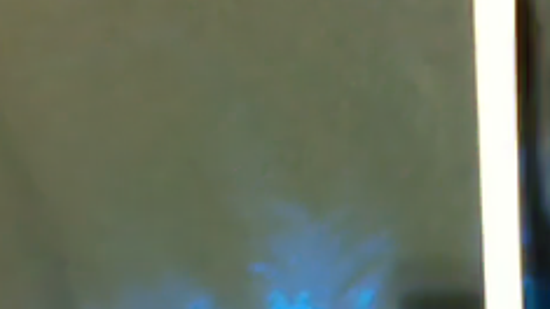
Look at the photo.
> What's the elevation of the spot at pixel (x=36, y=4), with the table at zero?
0.0 centimetres
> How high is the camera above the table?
37.1 centimetres
